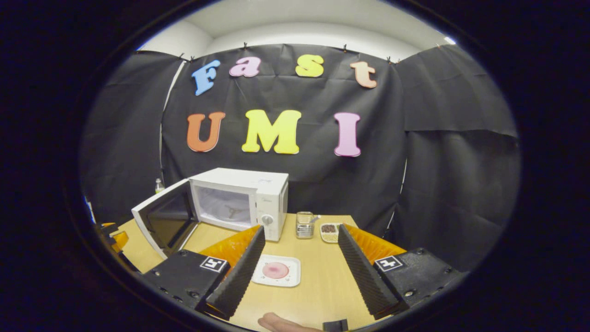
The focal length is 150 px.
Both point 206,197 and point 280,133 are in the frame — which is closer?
point 206,197

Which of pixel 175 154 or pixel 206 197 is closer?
pixel 206 197

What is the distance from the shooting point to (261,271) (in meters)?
0.346

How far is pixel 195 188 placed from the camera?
0.530 m

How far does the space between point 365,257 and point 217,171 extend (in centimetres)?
81.1

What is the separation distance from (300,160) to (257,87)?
609 mm

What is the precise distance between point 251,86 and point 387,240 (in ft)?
5.278

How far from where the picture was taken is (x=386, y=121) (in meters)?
0.806

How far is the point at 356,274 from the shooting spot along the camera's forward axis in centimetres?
7.6

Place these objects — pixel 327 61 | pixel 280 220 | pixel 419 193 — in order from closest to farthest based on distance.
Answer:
pixel 280 220
pixel 419 193
pixel 327 61

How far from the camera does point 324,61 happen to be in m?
0.759

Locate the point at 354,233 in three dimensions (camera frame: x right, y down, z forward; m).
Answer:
(0.057, 0.070, 0.122)

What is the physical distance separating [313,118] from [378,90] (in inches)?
21.59

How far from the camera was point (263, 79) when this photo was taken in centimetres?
78.4

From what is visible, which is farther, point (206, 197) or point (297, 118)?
point (297, 118)

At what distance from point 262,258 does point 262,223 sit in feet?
0.499

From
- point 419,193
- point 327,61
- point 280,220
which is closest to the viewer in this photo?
point 280,220

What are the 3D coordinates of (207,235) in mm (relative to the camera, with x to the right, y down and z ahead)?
(-377, 322, 486)

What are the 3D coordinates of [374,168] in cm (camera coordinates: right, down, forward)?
(51.7, -0.3, 86.8)

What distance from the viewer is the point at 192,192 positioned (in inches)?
20.77

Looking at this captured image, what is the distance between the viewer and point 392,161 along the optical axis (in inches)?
33.10

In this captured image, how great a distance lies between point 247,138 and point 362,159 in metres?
0.730

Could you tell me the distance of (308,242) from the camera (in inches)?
21.20
